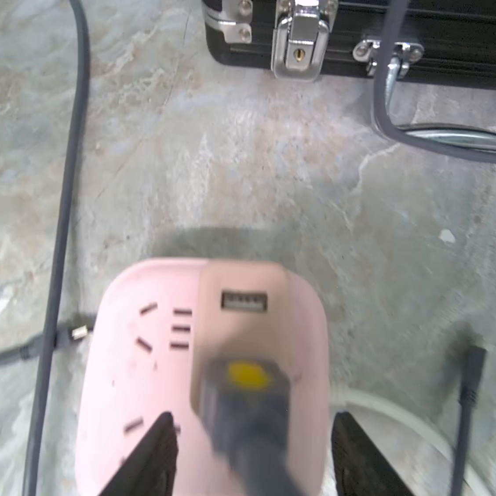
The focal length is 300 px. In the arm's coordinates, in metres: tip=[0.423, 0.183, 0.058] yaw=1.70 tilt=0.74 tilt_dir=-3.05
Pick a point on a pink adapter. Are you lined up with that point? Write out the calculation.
Pink adapter: pixel (243, 293)
Where the gripper would land if lowered vertically: (252, 430)
Offset right in the picture ≈ -0.003 m
Offset up in the picture ≈ 0.044 m
Picture right, in the arm's axes = (cos(yaw), sin(yaw)) = (cos(1.70), sin(1.70)) = (-0.129, 0.992)
Picture up, in the arm's axes = (-sin(yaw), cos(yaw)) = (-0.992, -0.129)
Move = offset right × picture right + offset up × picture up = -0.003 × (-0.129, 0.992) + 0.044 × (-0.992, -0.129) = (-0.043, -0.009) m
Target = tip + move = (0.423, 0.183) + (-0.043, -0.009) = (0.380, 0.174) m
Distance to move = √((-0.043)² + (-0.009)²) = 0.044 m
Lined up (within 0.02 m)? 0.044 ≥ 0.02, so no
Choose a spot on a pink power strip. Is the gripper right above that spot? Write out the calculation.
Pink power strip: pixel (135, 365)
Where the gripper would land if lowered vertically: (252, 430)
Offset right in the picture ≈ -0.047 m
Offset up in the picture ≈ 0.017 m
Picture right, in the arm's axes = (cos(yaw), sin(yaw)) = (cos(1.70), sin(1.70)) = (-0.129, 0.992)
Picture up, in the arm's axes = (-sin(yaw), cos(yaw)) = (-0.992, -0.129)
Move = offset right × picture right + offset up × picture up = -0.047 × (-0.129, 0.992) + 0.017 × (-0.992, -0.129) = (-0.011, -0.049) m
Target = tip + move = (0.423, 0.183) + (-0.011, -0.049) = (0.412, 0.134) m
Distance to move = √((-0.011)² + (-0.049)²) = 0.050 m
Lined up (within 0.02 m)? 0.050 ≥ 0.02, so no
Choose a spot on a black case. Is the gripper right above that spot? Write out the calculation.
Black case: pixel (461, 41)
Where the gripper would land if lowered vertically: (252, 430)
Offset right in the picture ≈ 0.105 m
Offset up in the picture ≈ 0.165 m
Picture right, in the arm's axes = (cos(yaw), sin(yaw)) = (cos(1.70), sin(1.70)) = (-0.129, 0.992)
Picture up, in the arm's axes = (-sin(yaw), cos(yaw)) = (-0.992, -0.129)
Move = offset right × picture right + offset up × picture up = 0.105 × (-0.129, 0.992) + 0.165 × (-0.992, -0.129) = (-0.177, 0.083) m
Target = tip + move = (0.423, 0.183) + (-0.177, 0.083) = (0.246, 0.266) m
Distance to move = √((-0.177)² + 0.083²) = 0.195 m
Lined up (within 0.02 m)? 0.195 ≥ 0.02, so no
